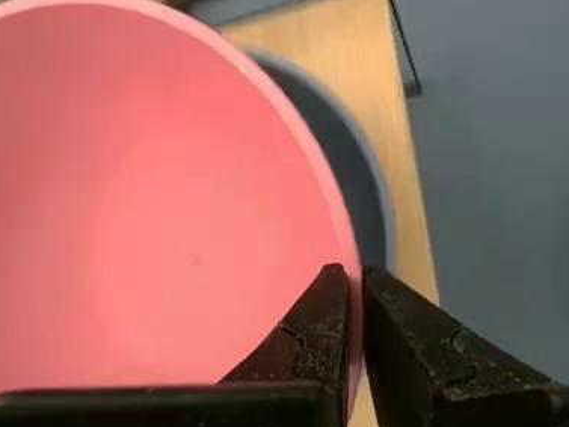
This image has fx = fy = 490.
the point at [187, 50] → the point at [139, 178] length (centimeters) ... 6
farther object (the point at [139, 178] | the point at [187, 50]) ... point at [139, 178]
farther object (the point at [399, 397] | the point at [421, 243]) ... point at [421, 243]
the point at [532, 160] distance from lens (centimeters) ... 35
